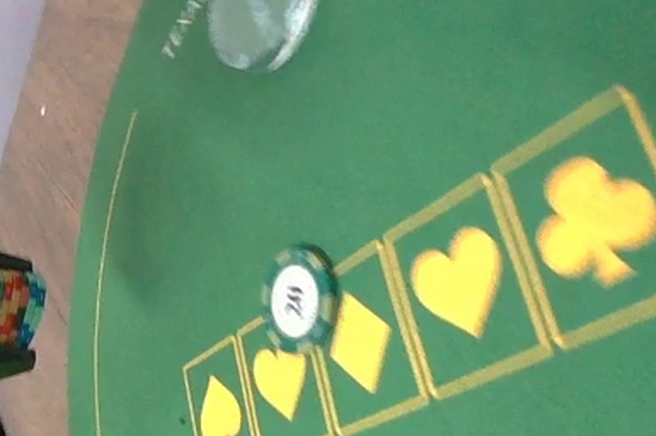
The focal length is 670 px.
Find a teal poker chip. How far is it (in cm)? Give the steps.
Position in the image: (300, 293)
Edges: (299, 246), (299, 351)
Size in pixels = 351 - 246 = 105 px
Actual size ≈ 4.0 cm
Depth = focal length · actual size / size in pixels = 670 · 4.0 / 105 = 25.5 cm
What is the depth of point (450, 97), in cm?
21.0
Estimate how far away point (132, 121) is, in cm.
35.9
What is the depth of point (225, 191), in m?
0.292
